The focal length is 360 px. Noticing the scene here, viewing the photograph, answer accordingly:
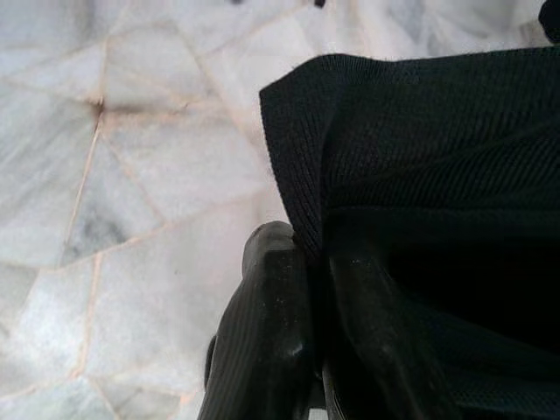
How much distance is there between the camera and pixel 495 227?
0.310ft

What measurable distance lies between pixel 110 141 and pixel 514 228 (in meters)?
0.698

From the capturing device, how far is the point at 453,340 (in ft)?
0.313

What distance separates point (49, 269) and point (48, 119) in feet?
0.891

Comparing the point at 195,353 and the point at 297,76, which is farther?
the point at 195,353

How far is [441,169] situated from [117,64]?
75.6 centimetres

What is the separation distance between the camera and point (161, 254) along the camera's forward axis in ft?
2.117

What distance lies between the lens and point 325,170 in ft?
0.269

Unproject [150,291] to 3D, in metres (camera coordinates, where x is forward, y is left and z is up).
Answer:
(0.628, 0.238, -0.147)

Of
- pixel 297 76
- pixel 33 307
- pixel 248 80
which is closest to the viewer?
pixel 297 76

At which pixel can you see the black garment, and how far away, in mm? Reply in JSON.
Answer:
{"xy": [437, 157], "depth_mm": 89}

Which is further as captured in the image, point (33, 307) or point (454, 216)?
point (33, 307)

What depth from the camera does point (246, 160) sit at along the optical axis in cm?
71.6

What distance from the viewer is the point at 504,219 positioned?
3.67 inches

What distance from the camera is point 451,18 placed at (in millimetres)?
906

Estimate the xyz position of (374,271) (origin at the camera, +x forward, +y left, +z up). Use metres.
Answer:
(0.065, -0.016, -0.011)

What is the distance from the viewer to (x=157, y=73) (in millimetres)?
706

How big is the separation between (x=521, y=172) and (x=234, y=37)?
791mm
